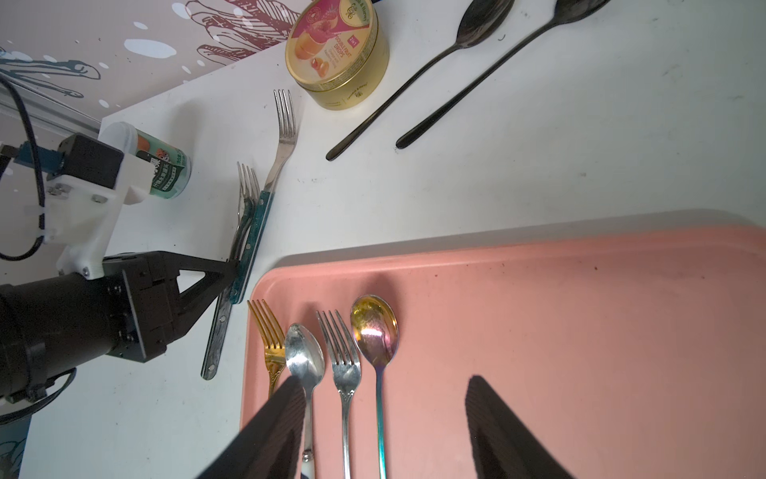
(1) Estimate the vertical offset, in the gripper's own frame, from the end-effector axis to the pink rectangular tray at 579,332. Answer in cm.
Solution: Down by 4.2 cm
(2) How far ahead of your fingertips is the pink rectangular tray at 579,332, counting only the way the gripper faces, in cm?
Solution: 6.9 cm
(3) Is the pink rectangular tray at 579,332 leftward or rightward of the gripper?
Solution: Right
